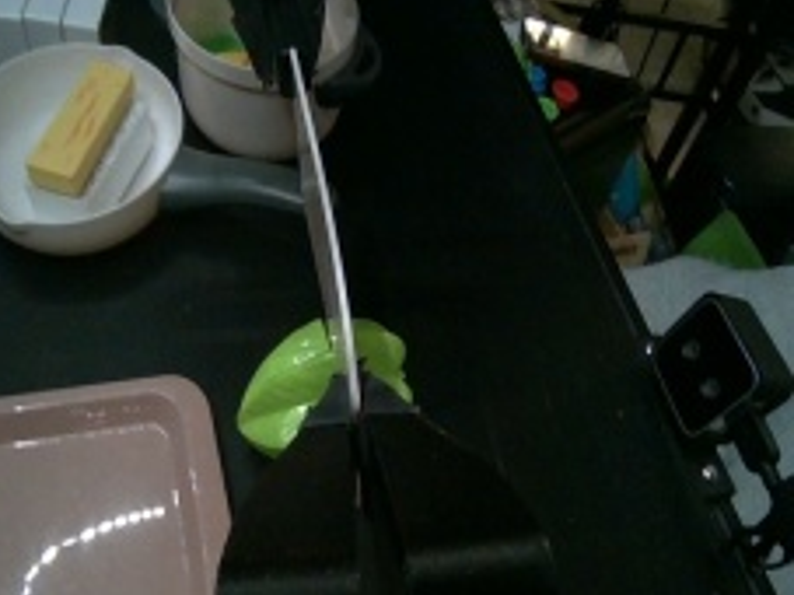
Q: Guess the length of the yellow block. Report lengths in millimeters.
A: 74 millimetres or so.
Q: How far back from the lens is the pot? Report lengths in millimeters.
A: About 305 millimetres from the camera.
